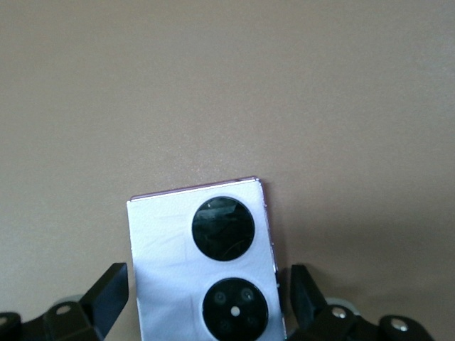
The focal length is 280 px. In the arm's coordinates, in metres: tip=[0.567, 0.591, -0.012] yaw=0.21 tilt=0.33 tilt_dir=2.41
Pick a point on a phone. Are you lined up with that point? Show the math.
Phone: pixel (206, 263)
Where the gripper would land: (211, 271)
Offset right in the picture ≈ 0.004 m
Offset up in the picture ≈ 0.009 m
Picture right, in the arm's axes = (cos(yaw), sin(yaw)) = (cos(0.21), sin(0.21)) = (0.978, 0.208)
Picture up, in the arm's axes = (-sin(yaw), cos(yaw)) = (-0.208, 0.978)
Move = offset right * picture right + offset up * picture up = 0.004 * (0.978, 0.208) + 0.009 * (-0.208, 0.978) = (0.002, 0.010) m
Goal = tip + move = (0.567, 0.591) + (0.002, 0.010) = (0.569, 0.601) m
Length of the move = sqrt(0.002^2 + 0.010^2) = 0.010 m
Lined up (within 0.02 m)? 0.010 < 0.02, so yes
